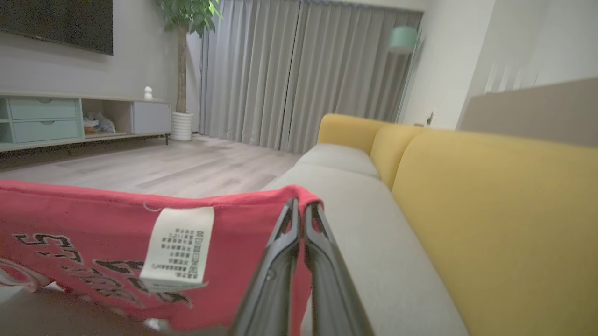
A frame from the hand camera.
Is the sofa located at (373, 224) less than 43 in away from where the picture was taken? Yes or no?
yes

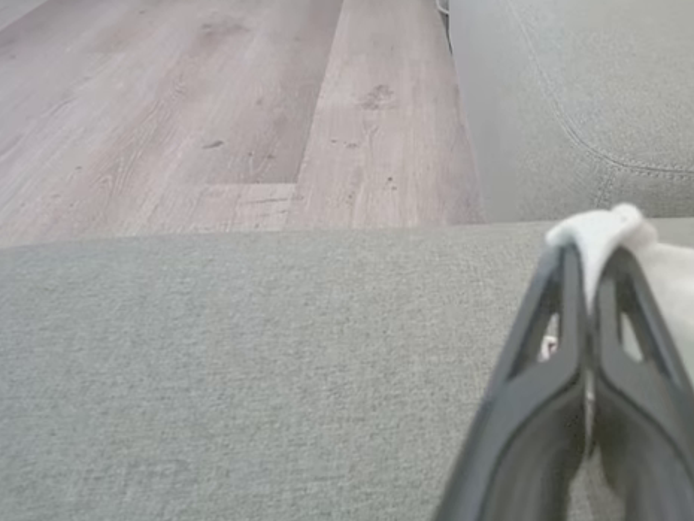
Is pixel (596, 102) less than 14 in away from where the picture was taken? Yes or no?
no

